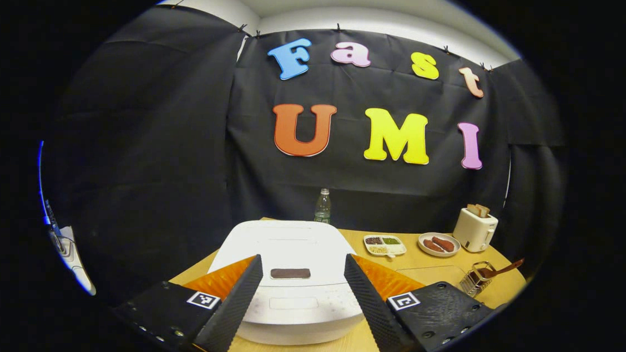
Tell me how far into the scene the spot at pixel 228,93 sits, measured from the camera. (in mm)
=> The camera is 780 millimeters from the spot at pixel 228,93.
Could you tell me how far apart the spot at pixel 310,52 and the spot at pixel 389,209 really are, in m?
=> About 1.07 meters apart.
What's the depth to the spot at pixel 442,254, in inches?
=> Estimated at 18 inches.
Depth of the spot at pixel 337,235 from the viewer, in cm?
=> I'd say 32 centimeters.
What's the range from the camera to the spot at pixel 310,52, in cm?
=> Close to 78 centimeters.
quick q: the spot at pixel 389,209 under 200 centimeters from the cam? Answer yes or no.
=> Yes.
